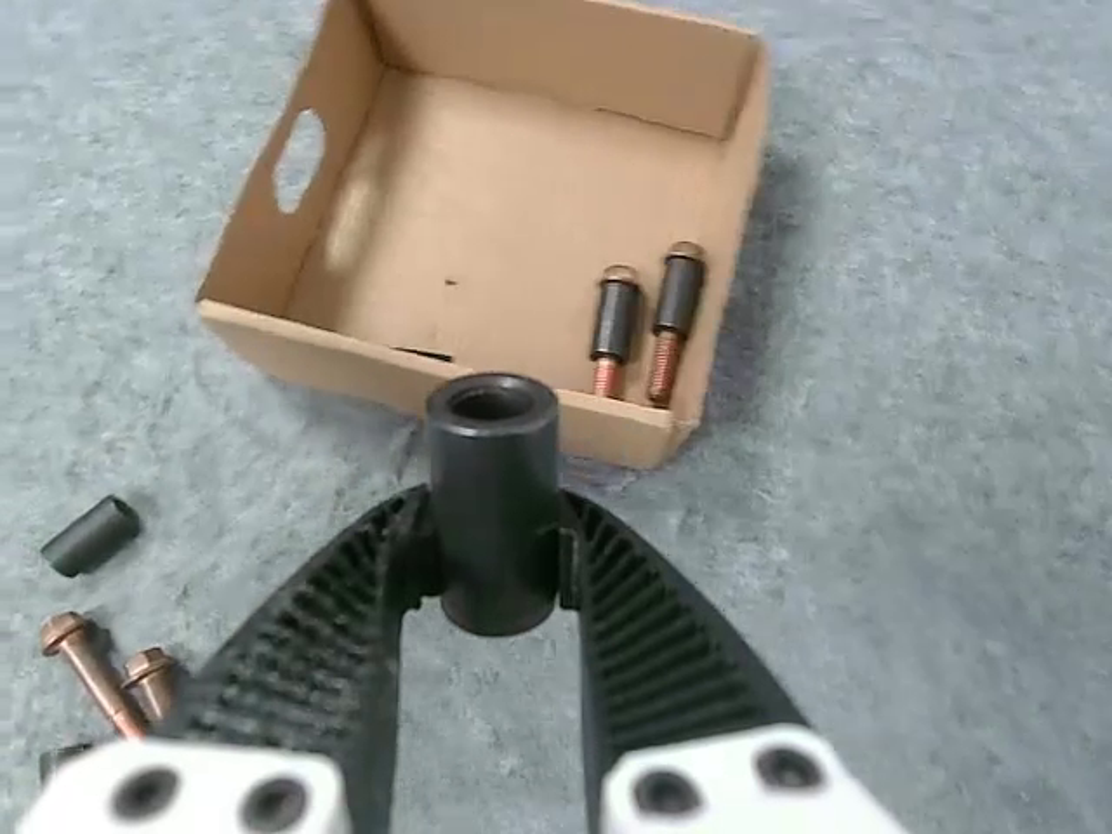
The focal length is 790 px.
### Can I get the width of the black sleeve?
21 mm

### What size is the black sleeve along its longest edge?
44 mm

### The black sleeve — depth?
121 mm

